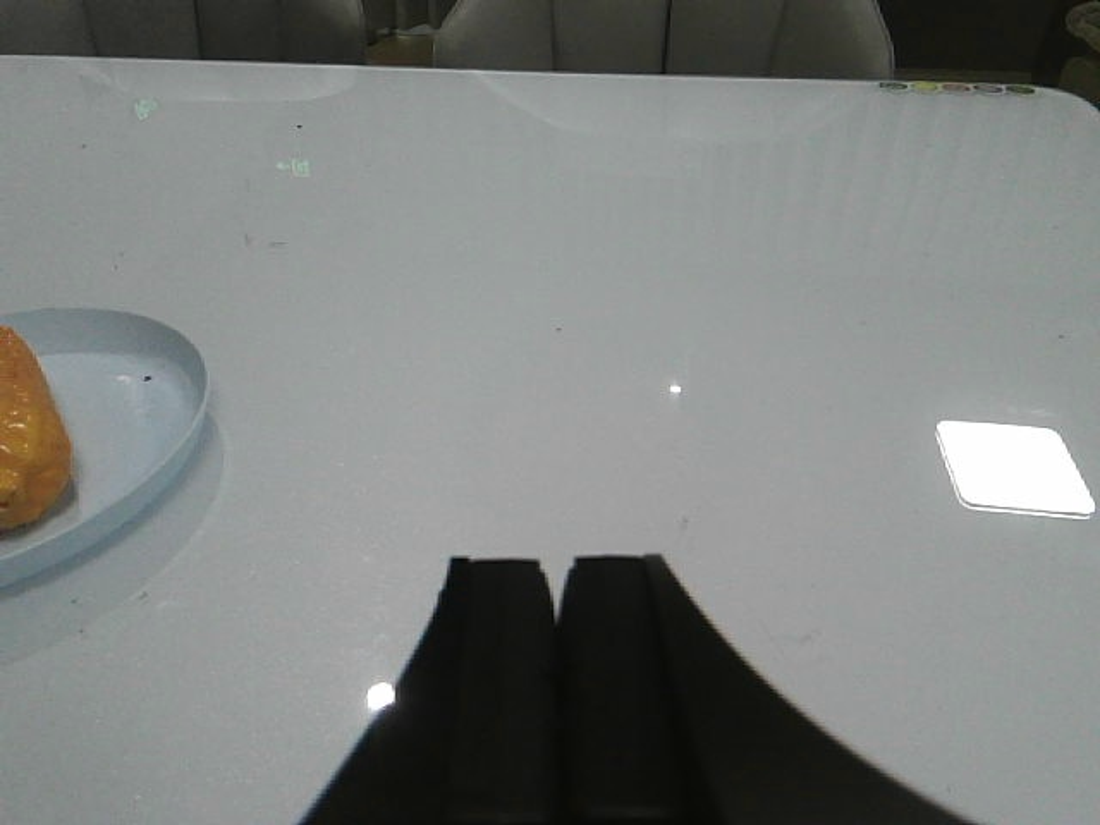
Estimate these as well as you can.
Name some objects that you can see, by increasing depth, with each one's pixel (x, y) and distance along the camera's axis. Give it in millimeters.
- white square tile: [990, 466]; 360 mm
- light blue plate: [129, 391]; 401 mm
- gray chair: [776, 38]; 916 mm

